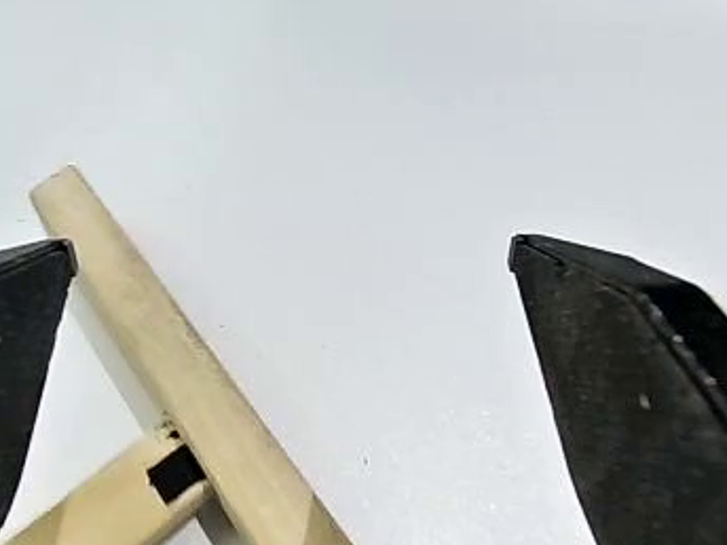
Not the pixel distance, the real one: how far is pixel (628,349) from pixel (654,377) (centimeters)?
0.5 centimeters
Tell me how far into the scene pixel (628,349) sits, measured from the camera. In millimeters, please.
75 millimeters
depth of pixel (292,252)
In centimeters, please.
24.7 centimeters
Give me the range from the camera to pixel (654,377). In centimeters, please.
7.1 centimeters
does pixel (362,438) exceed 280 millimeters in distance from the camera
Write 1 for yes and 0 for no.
0
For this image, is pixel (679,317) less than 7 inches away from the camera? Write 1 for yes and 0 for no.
1
